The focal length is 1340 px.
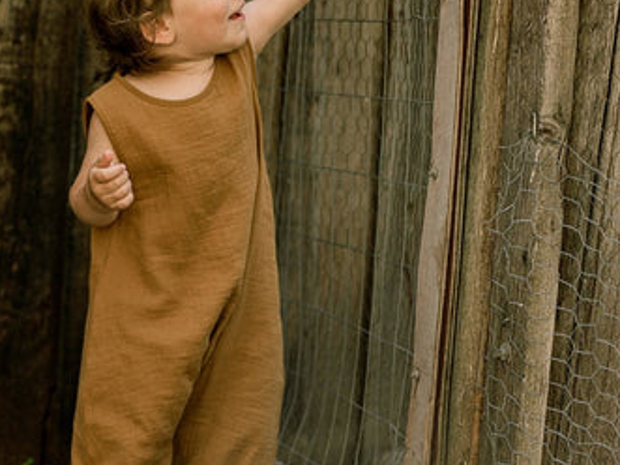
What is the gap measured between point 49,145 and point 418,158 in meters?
1.30

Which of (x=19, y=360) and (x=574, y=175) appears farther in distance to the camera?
(x=19, y=360)

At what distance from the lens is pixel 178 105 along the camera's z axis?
308 cm

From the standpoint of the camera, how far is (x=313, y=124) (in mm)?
3644

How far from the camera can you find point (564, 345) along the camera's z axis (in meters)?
2.94

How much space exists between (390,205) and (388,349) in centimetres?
36

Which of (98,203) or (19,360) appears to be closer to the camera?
(98,203)

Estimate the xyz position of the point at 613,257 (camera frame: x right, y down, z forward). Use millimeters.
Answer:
(627, 53, 2829)

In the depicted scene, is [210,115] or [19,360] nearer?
[210,115]

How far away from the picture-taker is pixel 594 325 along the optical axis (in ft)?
9.44

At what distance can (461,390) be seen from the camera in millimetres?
2988

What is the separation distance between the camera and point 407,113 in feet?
10.6

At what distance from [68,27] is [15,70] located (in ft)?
0.66

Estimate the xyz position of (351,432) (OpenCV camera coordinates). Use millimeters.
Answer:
(109, 528, 3563)

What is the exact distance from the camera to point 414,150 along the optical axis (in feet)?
10.5

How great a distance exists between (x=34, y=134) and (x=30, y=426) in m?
0.91

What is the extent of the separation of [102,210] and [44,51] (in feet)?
3.43

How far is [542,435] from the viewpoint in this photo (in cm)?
289

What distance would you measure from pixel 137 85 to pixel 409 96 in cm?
64

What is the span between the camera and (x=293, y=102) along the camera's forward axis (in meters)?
3.74

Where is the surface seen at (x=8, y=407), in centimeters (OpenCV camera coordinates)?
(-92, 54, 407)
